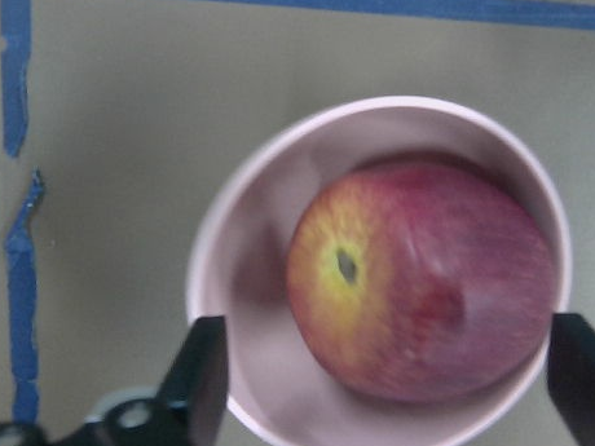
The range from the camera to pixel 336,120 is 19.2 cm.
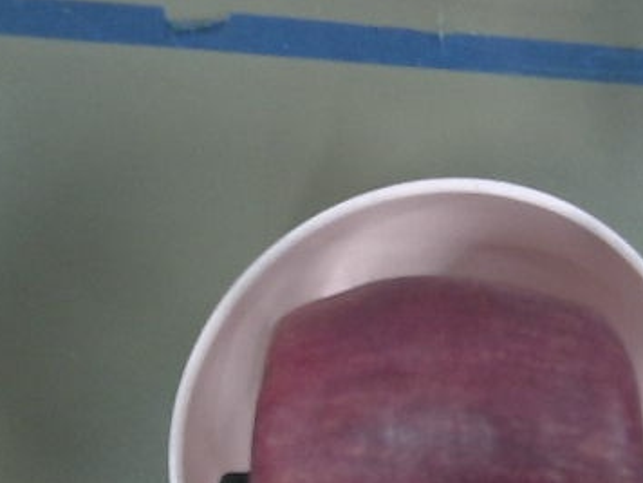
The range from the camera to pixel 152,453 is 23.0 cm.
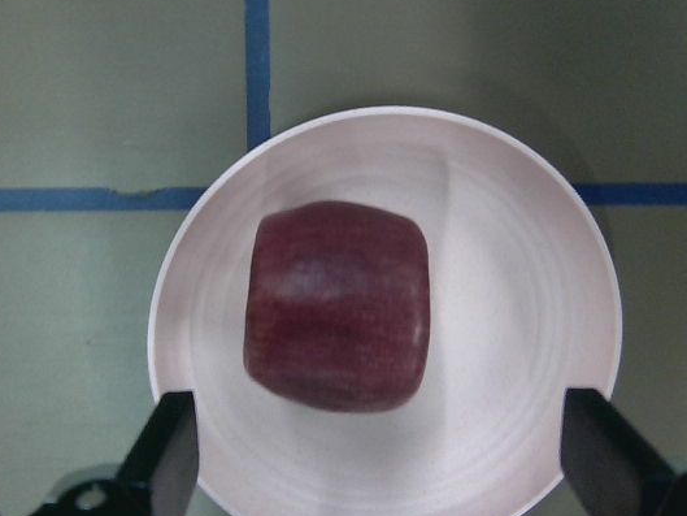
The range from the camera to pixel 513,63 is 25.4 cm.
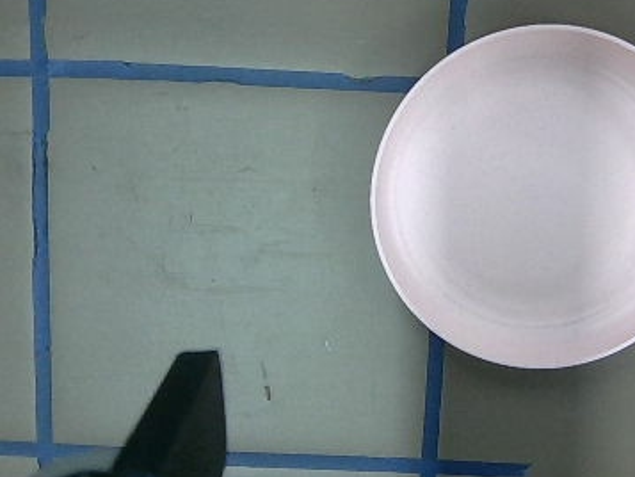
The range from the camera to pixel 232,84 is 48.4 cm.
